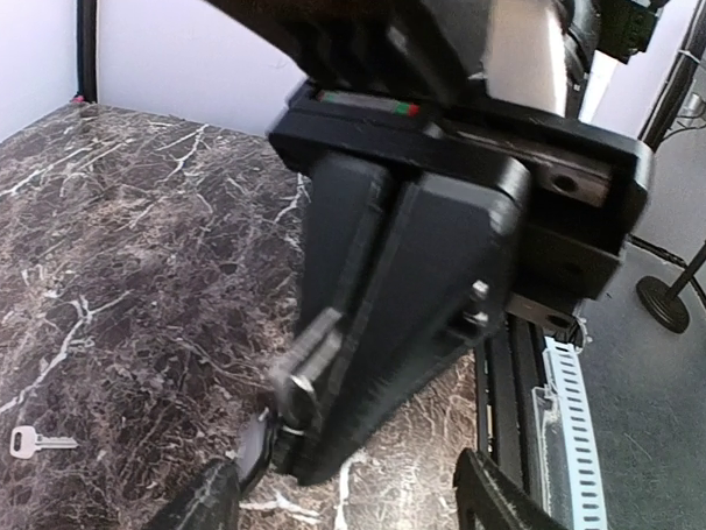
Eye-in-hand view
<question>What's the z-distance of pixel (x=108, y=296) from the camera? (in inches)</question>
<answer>11.7 in</answer>
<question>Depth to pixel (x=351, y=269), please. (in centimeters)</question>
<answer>8.5 cm</answer>
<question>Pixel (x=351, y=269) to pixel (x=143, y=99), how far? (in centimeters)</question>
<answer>75.5 cm</answer>
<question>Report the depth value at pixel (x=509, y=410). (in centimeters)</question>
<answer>31.0 cm</answer>
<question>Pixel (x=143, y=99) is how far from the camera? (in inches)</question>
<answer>25.4 in</answer>
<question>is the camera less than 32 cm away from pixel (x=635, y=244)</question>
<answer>No</answer>
